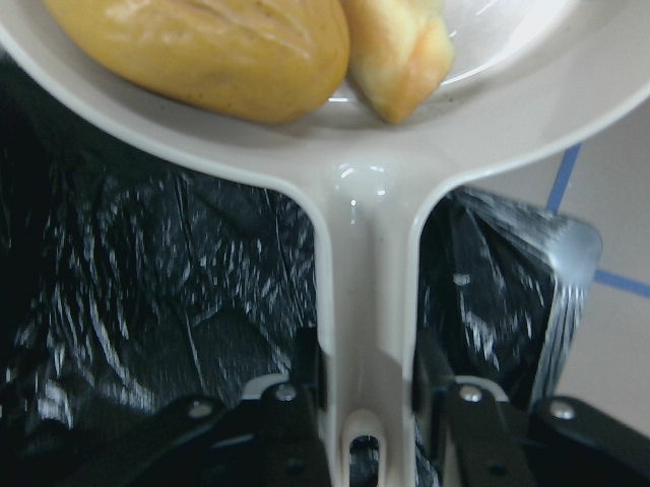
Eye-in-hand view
### What's the z-distance of the point at (528, 264) from the camera? Answer in a sentence.
The point at (528, 264) has a depth from the camera of 23.8 centimetres.

### Please report the distance between the lens and the point at (52, 345). Answer in a sentence.
The range from the camera to the point at (52, 345) is 28.6 centimetres.

### What's the distance from my viewpoint to the point at (521, 44)? Answer in a sentence.
Measured from the camera, the point at (521, 44) is 17.5 centimetres away.

### Roughly how far is the point at (471, 428) from the point at (52, 345) in the actual scene? Answer in a sentence.
The straight-line distance between the point at (471, 428) and the point at (52, 345) is 27.6 centimetres.

### Is the point at (471, 428) set back farther from the camera than the point at (383, 392)?
no

### What is the distance between the camera and the point at (494, 50)? Answer in a sentence.
The point at (494, 50) sits 17.8 centimetres from the camera.

### Give me the direct distance from the point at (494, 50) to the point at (521, 44). Answer in a sentence.
Going straight from the point at (494, 50) to the point at (521, 44) covers 1.0 centimetres.

